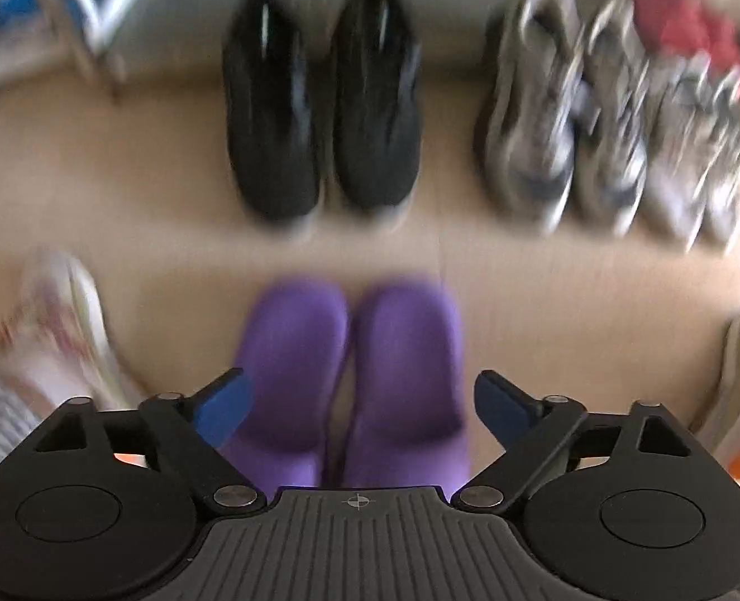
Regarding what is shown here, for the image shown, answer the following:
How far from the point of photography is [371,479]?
0.908 ft

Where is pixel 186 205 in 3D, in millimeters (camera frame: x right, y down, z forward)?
(-183, -94, 381)

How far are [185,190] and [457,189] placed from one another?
27.3cm

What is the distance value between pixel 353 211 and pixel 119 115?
32.7cm

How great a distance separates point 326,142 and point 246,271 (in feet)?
0.455

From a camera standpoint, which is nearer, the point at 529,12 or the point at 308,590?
the point at 308,590

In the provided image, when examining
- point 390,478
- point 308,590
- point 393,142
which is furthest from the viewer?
point 393,142

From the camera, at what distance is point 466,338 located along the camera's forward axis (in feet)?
1.183

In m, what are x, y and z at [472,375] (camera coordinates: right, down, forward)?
(0.089, 0.066, 0.354)

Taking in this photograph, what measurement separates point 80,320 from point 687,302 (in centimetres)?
60.9

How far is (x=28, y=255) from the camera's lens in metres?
0.362

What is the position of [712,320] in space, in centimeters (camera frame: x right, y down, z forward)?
(40.9, 3.0, 37.3)

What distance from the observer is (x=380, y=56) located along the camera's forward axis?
0.963ft

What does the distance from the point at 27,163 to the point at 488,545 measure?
61.7 cm

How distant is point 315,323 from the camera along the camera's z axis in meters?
0.336

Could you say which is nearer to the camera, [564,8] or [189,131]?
[564,8]

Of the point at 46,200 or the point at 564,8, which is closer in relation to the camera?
the point at 564,8

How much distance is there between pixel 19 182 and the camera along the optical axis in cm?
38.4

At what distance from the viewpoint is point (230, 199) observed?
38.3 centimetres

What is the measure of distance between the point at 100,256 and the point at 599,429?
441 millimetres

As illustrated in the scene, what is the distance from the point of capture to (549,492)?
6.3 cm

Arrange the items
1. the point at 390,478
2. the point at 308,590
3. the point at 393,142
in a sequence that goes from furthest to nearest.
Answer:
1. the point at 393,142
2. the point at 390,478
3. the point at 308,590

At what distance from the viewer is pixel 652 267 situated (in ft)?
1.260
